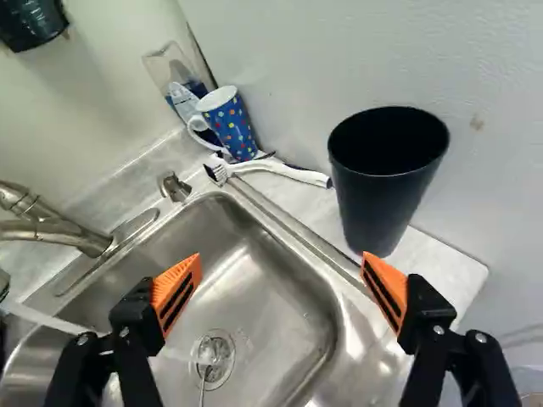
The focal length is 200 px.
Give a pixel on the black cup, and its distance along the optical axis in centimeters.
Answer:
(379, 181), 14.5 centimeters

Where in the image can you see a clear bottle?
(175, 73)

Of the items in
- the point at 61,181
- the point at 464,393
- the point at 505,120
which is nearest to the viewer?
the point at 464,393

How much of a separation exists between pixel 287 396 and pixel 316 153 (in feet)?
1.42

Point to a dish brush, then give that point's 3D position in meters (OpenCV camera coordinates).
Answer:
(280, 170), at (0.001, -0.083, 0.404)

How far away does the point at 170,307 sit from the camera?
13.1 centimetres

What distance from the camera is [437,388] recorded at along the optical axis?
7.8cm

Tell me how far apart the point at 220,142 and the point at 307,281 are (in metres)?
0.37

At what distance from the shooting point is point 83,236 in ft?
1.23

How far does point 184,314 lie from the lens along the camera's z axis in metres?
0.51

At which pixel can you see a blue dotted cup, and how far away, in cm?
(226, 123), 39.7 cm

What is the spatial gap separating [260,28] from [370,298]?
0.37 m

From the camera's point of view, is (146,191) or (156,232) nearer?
(156,232)

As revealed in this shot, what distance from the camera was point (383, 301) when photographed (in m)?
0.14

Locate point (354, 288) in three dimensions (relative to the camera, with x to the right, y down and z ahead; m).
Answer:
(0.096, 0.099, 0.258)

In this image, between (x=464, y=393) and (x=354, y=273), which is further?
(x=354, y=273)

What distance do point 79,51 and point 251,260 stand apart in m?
0.55

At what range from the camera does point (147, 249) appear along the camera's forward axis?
441 millimetres

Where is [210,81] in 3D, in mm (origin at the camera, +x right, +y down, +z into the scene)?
(-163, -306, 471)

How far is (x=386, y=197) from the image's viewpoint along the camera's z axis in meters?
0.16

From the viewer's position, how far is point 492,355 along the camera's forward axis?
0.290ft
